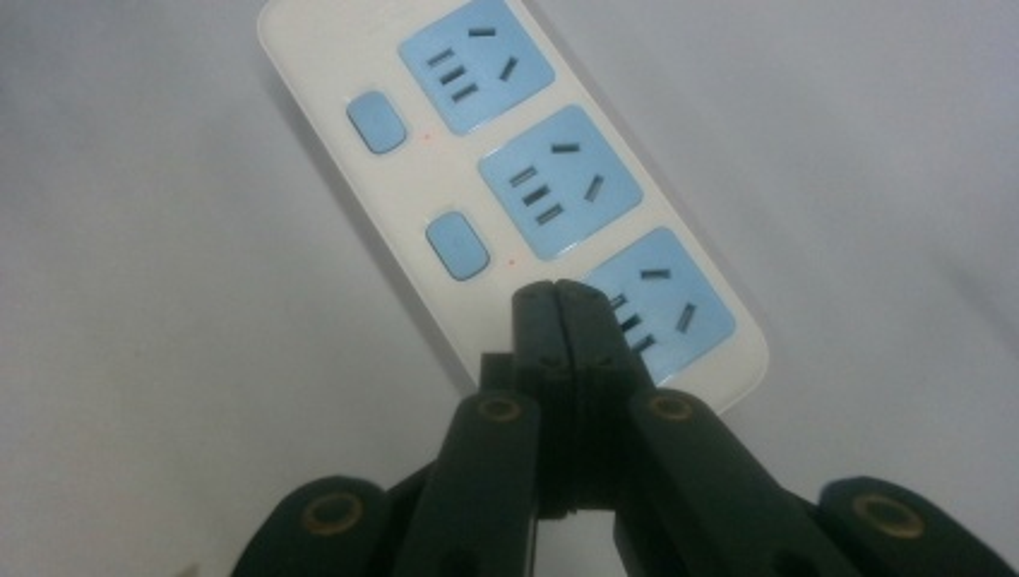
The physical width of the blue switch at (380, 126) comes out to 0.5 inches.
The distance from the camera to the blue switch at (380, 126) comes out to 5.7 inches.
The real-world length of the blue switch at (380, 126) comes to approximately 0.7 inches.
